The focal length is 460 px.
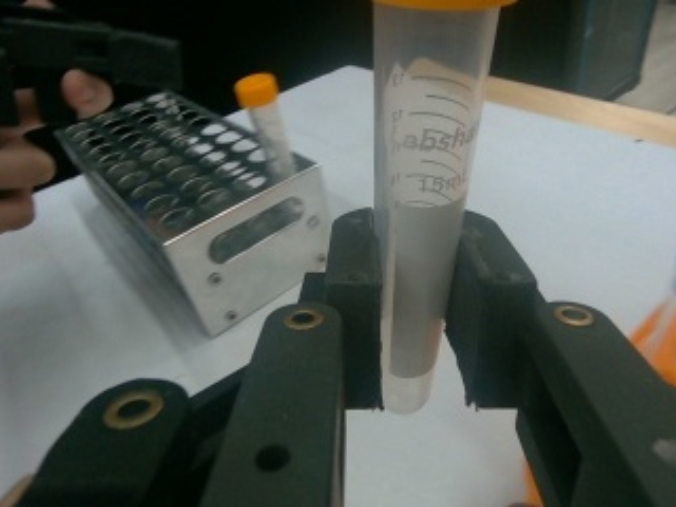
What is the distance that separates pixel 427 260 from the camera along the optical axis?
3.28 inches

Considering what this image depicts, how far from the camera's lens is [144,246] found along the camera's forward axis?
0.319 metres

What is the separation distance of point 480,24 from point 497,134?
394 mm

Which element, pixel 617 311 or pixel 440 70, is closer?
pixel 440 70

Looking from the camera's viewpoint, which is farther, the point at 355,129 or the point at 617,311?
the point at 355,129

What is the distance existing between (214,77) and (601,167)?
67.5 centimetres

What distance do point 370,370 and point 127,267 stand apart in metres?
0.327

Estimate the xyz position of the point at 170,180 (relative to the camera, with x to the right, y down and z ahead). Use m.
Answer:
(-0.104, -0.045, 0.295)

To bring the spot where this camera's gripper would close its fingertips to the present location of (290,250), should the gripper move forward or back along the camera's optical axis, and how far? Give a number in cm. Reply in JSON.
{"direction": "forward", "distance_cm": 18.4}

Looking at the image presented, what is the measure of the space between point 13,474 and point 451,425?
0.719 feet

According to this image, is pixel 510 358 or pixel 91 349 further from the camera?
pixel 91 349

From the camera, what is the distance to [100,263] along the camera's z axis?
373 mm

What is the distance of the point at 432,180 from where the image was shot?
0.073 m

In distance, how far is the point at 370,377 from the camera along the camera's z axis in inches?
3.17

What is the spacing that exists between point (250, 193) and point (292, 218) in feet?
0.111

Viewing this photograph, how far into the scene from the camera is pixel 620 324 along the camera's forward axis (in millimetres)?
237

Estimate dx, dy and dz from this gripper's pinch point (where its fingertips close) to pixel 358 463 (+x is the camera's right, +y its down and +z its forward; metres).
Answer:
(-0.009, 0.090, 0.098)

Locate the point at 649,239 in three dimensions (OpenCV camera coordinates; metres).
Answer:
(0.202, -0.009, 0.280)

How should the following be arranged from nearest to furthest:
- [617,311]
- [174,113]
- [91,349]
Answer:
[617,311] < [91,349] < [174,113]

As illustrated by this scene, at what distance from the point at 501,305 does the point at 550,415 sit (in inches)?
0.73

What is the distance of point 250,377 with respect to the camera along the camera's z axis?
0.062 metres

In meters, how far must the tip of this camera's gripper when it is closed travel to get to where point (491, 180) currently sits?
0.282

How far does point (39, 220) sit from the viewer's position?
0.443 m

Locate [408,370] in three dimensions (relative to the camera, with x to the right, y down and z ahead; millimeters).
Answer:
(16, 26, 101)

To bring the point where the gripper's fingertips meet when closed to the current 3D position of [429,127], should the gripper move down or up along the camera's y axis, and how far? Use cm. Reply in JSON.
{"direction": "up", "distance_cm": 2.5}

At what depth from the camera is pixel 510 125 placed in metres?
0.429

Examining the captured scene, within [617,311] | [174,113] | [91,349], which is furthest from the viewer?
[174,113]
